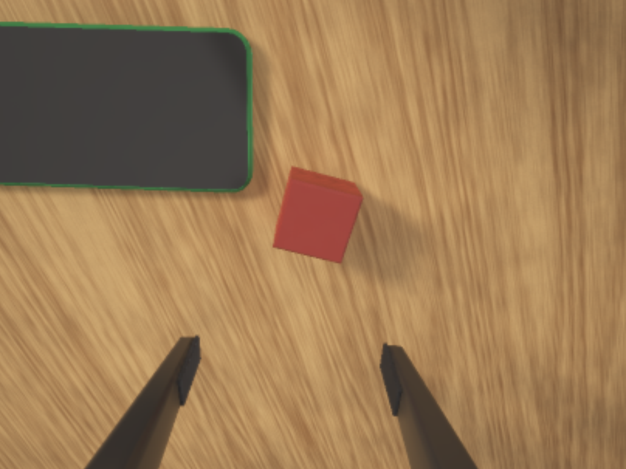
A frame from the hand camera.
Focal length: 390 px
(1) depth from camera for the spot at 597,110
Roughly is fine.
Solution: About 0.21 m.
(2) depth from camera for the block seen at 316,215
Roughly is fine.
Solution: About 0.18 m.
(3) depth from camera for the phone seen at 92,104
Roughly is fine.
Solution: About 0.19 m.
